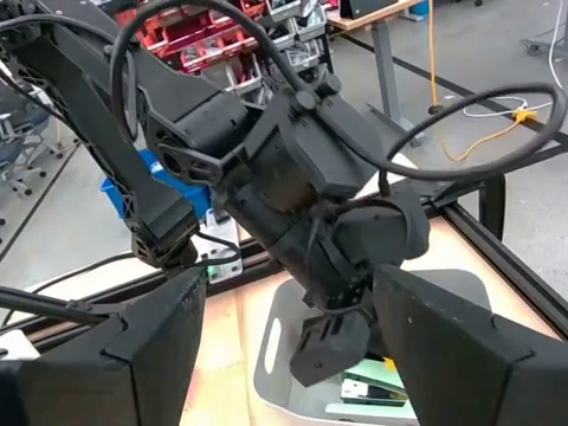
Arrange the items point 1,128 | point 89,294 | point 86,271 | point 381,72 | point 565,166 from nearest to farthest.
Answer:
point 89,294 → point 86,271 → point 565,166 → point 381,72 → point 1,128

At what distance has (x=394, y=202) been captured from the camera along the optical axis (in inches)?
10.65

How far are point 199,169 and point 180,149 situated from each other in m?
0.02

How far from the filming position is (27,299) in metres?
0.49

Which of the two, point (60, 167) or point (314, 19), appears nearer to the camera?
point (314, 19)

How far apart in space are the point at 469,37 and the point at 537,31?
50.0cm

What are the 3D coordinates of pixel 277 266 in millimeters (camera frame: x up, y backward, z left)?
(-75, -532, 10)

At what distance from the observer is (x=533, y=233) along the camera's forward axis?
1.57 meters

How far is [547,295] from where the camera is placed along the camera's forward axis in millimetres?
383

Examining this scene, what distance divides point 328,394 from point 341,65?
3.74m

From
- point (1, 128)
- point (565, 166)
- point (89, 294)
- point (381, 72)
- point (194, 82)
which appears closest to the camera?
point (194, 82)

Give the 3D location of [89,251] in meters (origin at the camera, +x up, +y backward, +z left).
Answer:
(-0.248, -2.361, 1.257)

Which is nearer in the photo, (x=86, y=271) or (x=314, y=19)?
(x=86, y=271)

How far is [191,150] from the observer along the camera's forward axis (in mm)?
267

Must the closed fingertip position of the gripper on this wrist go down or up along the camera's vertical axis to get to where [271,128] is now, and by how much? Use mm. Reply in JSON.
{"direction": "up", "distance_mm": 72}

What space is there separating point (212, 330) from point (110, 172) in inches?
9.23

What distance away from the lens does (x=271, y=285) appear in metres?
0.52

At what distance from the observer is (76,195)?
3.15m

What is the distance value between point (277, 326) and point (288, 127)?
23.3 centimetres

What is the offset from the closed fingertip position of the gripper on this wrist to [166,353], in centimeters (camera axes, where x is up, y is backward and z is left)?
(-0.8, 3.9, 2.3)

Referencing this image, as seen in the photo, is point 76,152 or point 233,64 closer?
point 233,64

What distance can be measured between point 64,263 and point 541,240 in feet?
8.31

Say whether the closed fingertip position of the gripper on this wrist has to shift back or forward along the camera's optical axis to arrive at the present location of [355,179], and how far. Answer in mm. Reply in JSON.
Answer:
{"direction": "forward", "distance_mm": 117}

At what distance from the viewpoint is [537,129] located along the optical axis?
6.847 feet

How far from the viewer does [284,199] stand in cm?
26.1

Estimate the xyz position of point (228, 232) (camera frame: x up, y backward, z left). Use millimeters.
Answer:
(-31, -598, 88)

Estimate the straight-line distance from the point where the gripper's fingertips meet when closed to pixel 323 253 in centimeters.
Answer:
17.9
